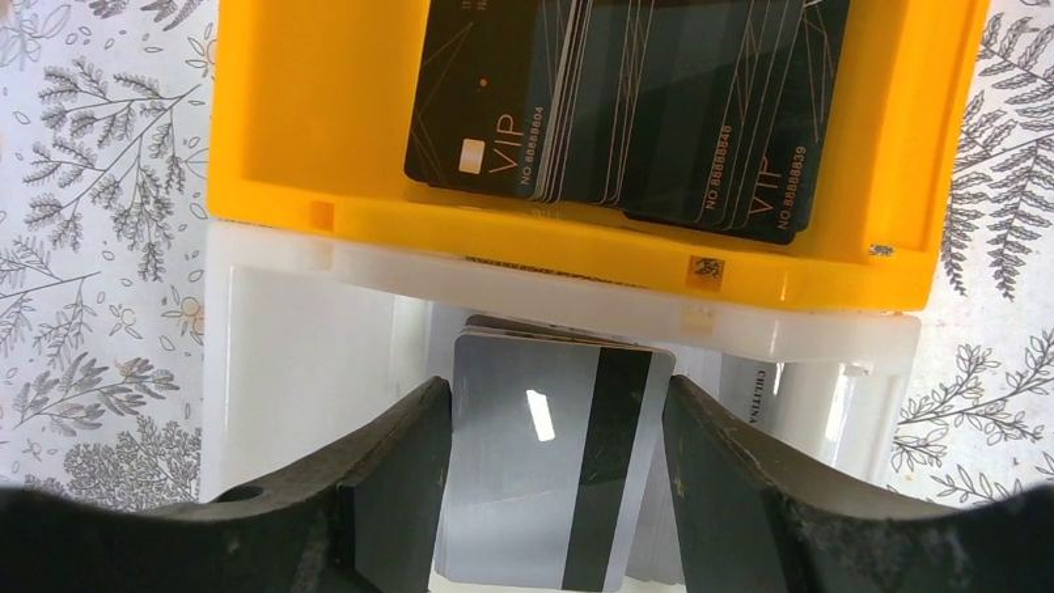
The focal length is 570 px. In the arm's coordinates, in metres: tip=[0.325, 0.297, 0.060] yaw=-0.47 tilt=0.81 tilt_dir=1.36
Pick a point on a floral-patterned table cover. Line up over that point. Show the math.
Floral-patterned table cover: pixel (105, 59)
Spot straight below the gripper: (557, 390)
Offset right in the image ≈ -0.216 m
Offset up in the image ≈ 0.125 m
Image right, in the arm's axes = (cos(yaw), sin(yaw)) = (cos(-0.47), sin(-0.47)) = (0.892, -0.453)
Image up, in the arm's axes = (-sin(yaw), cos(yaw)) = (0.453, 0.892)
Move = offset right × image right + offset up × image up = -0.216 × (0.892, -0.453) + 0.125 × (0.453, 0.892) = (-0.136, 0.209) m
Target = tip + move = (0.325, 0.297) + (-0.136, 0.209) = (0.189, 0.506) m
Length of the move = √((-0.136)² + 0.209²) = 0.249 m
Lined up before moving (within 0.02 m)? 0.249 ≥ 0.02, so no
